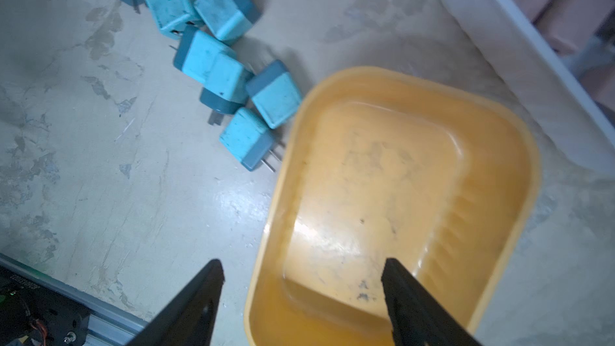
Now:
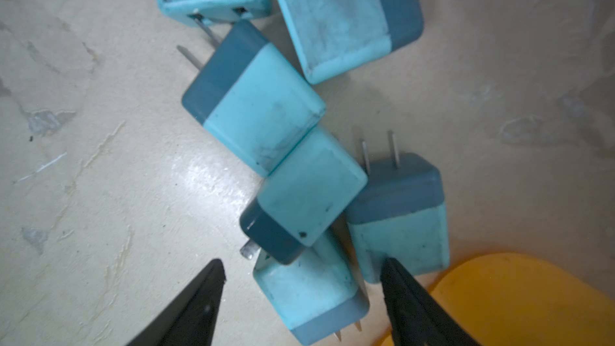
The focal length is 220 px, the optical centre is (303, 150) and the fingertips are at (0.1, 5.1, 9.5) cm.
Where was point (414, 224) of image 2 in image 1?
[276, 86]
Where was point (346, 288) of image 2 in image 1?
[260, 129]
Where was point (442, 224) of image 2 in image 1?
[288, 82]
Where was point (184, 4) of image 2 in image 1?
[167, 26]
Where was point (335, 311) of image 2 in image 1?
[258, 143]
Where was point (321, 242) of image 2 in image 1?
[243, 110]
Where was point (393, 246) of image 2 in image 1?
[272, 101]
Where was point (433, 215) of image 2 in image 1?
[282, 79]
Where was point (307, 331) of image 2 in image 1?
[249, 160]
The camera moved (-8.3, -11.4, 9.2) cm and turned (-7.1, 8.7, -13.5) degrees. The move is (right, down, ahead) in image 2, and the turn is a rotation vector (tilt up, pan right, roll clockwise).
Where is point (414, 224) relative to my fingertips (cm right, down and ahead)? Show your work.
In image 1: (276, 86)
Lens distortion: small
Corrected for the turn = (276, 86) rotated by (7.1, -8.7, 13.5) degrees = (260, 44)
Shift in y = 44 − 224 = -180 px
Pixels from centre = 44 − 150 = -106 px
Depth = (focal length × move down − pixels from centre × move ahead) ÷ shift = (220 × (-11.4) − (-106) × 9.2) ÷ (-180) = (-2508 − (-975.2)) ÷ (-180) = -1532.8 ÷ (-180) = 8.5 cm
Right of the camera ≈ 4.3 cm
Down from the camera ≈ 2.7 cm
From the fingertips = (right, down, depth) − fingertips = (4.3, 2.7, 8.5) − (0.1, 5.1, 9.5) = (4.2, -2.4, -1.0) cm
Would the fingertips close on that exact spot? no
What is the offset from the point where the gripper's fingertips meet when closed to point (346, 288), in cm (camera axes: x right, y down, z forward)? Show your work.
In image 1: (260, 129)
Lens distortion: small
Corrected for the turn = (260, 129) rotated by (7.1, -8.7, 13.5) degrees = (233, 85)
Shift in y = 85 − 288 = -203 px
Pixels from centre = 85 − 150 = -65 px
Depth = (focal length × move down − pixels from centre × move ahead) ÷ shift = (220 × (-11.4) − (-65) × 9.2) ÷ (-203) = (-2508 − (-598)) ÷ (-203) = -1910 ÷ (-203) = 9.4 cm
Right of the camera ≈ 1.9 cm
Down from the camera ≈ 5.5 cm
From the fingertips = (right, down, depth) − fingertips = (1.9, 5.5, 9.4) − (0.1, 5.1, 9.5) = (1.8, 0.4, -0.1) cm
Would the fingertips close on that exact spot? yes
